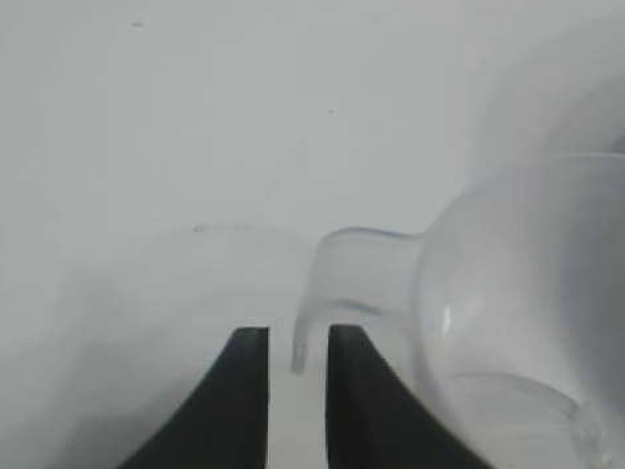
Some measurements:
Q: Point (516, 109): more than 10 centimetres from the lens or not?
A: yes
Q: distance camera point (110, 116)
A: The scene depth at point (110, 116) is 25.0 centimetres.
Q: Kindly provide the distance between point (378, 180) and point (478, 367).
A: Point (378, 180) and point (478, 367) sit about 7.4 centimetres from each other.
